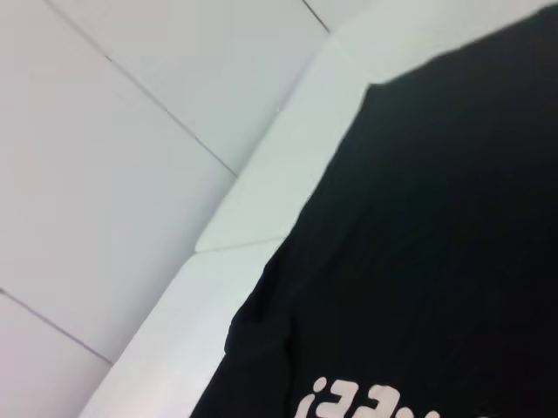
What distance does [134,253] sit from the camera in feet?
2.94

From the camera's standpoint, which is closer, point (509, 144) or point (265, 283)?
point (509, 144)

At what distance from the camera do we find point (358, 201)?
0.61m

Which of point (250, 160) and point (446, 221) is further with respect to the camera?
point (250, 160)

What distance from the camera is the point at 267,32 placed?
42.70 inches

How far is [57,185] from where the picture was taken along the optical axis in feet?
2.75

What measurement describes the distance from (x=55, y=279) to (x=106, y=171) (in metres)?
0.19

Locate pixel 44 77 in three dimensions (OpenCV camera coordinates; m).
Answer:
(-0.378, -0.210, 0.839)

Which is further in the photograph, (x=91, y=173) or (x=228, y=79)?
(x=228, y=79)

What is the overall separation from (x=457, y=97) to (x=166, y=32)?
574 mm

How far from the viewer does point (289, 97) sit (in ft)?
3.63

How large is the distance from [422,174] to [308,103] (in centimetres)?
49.4

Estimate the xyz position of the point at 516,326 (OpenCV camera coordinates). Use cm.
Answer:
(15.1, 7.5, 34.7)

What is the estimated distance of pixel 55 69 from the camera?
2.787ft

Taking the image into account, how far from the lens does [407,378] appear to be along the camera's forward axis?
38.1cm

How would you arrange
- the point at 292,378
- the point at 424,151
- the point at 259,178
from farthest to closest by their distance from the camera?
the point at 259,178, the point at 424,151, the point at 292,378

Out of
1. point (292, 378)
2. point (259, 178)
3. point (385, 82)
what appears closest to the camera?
point (292, 378)

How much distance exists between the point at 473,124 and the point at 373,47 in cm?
44.2

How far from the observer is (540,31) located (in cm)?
57.7

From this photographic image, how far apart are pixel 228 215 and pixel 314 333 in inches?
17.25

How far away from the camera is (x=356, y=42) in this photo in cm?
103.2

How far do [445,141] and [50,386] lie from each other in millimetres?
673

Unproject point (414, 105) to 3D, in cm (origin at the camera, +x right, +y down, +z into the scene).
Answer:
(16.6, -13.4, 67.6)
